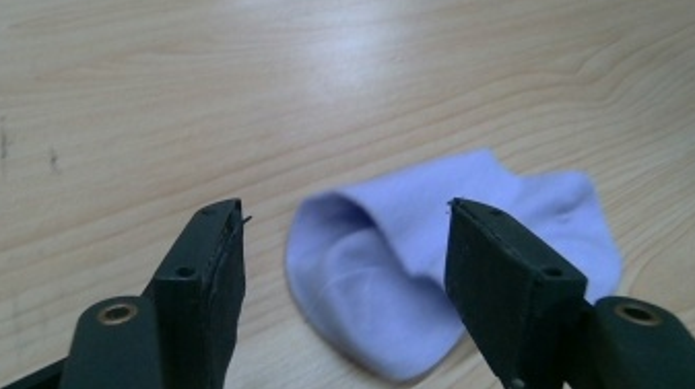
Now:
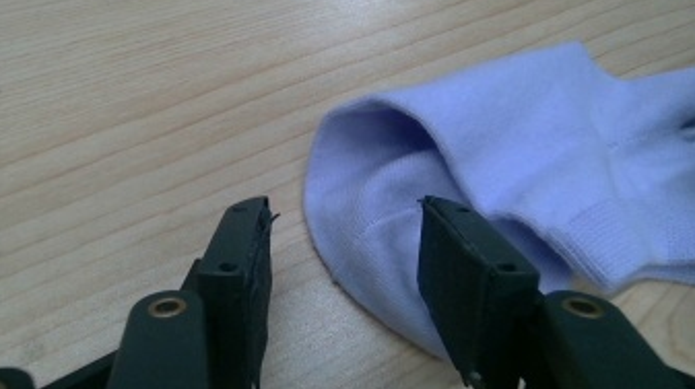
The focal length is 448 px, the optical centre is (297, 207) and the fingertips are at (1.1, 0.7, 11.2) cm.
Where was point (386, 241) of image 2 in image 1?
[342, 291]
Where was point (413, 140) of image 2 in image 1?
[361, 221]
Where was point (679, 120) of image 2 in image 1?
[554, 208]
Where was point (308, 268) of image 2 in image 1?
[284, 310]
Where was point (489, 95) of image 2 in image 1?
[417, 189]
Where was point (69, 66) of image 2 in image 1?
[112, 155]
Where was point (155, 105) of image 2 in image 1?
[177, 187]
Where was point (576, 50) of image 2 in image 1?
[483, 155]
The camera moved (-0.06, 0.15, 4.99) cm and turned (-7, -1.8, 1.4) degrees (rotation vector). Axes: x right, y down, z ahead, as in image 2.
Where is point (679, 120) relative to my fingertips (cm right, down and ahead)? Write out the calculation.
In image 1: (554, 208)
Lens distortion: small
Corrected for the turn = (554, 208) rotated by (7, 1.8, -1.4) degrees = (575, 146)
Disparity in x = 575 - 679 = -104 px
Pixels from centre = 575 - 297 = 278 px
Depth = (focal length · move right - pixels from centre · move ahead) / disparity = (448 · (-0.06) - 278 · 4.99) / (-104) = (-26.88 - 1387.22) / (-104) = -1414.1 / (-104) = 13.6 cm
Right of the camera = (x - centre x) · depth / focal length = (679 - 297) · 13.6 / 448 = 11.6 cm
Down from the camera = (y - centre y) · depth / focal length = (120 - 207) · 13.6 / 448 = -2.6 cm
From the fingertips = (right, down, depth) - fingertips = (11.6, -2.6, 13.6) - (1.1, 0.7, 11.2) = (10.5, -3.3, 2.4) cm
Between the fingers? no
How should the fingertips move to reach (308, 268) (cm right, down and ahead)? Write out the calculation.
In image 1: (284, 310)
Lens distortion: small
Corrected for the turn = (284, 310) rotated by (7, 1.8, -1.4) degrees = (300, 254)
Disparity in y = 254 - 268 = -14 px
Pixels from centre = 254 - 207 = 47 px
Depth = (focal length · move down - pixels from centre · move ahead) / disparity = (448 · 0.15 - 47 · 4.99) / (-14) = (67.2 - 234.53) / (-14) = -167.33 / (-14) = 12.0 cm
Right of the camera = (x - centre x) · depth / focal length = (308 - 297) · 12.0 / 448 = 0.3 cm
Down from the camera = (y - centre y) · depth / focal length = (268 - 207) · 12.0 / 448 = 1.6 cm
From the fingertips = (right, down, depth) - fingertips = (0.3, 1.6, 12.0) - (1.1, 0.7, 11.2) = (-0.8, 0.9, 0.8) cm
Between the fingers? maybe
